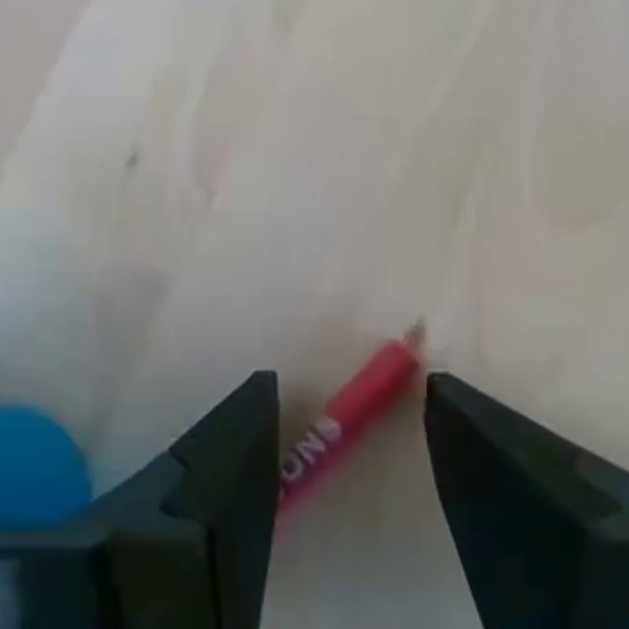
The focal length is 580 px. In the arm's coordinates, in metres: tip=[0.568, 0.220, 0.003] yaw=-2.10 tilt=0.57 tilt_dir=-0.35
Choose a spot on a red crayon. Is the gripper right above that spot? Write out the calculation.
Red crayon: pixel (362, 402)
Where the gripper would land: (352, 398)
Gap right in the picture ≈ 0.002 m
Gap up in the picture ≈ 0.000 m
Picture right, in the arm's axes = (cos(yaw), sin(yaw)) = (cos(-2.10), sin(-2.10)) = (-0.505, -0.863)
Picture up, in the arm's axes = (-sin(yaw), cos(yaw)) = (0.863, -0.505)
Move = gap right × picture right + gap up × picture up = 0.002 × (-0.505, -0.863) + 0.000 × (0.863, -0.505) = (-0.001, -0.002) m
Target = tip + move = (0.568, 0.220) + (-0.001, -0.002) = (0.567, 0.218) m
Length of the move = √((-0.001)² + (-0.002)²) = 0.002 m
Lined up (within 0.02 m)? 0.002 < 0.02, so yes
